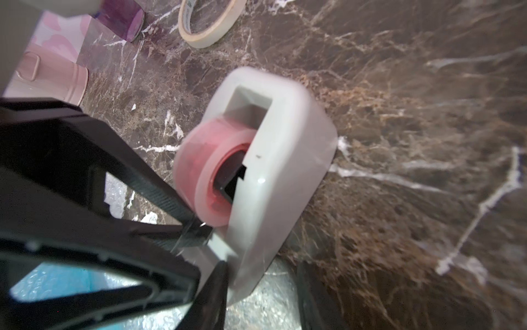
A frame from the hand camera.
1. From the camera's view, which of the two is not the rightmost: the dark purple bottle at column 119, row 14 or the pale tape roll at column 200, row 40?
The dark purple bottle.
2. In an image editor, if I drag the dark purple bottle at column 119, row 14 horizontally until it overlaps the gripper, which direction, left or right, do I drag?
Right.
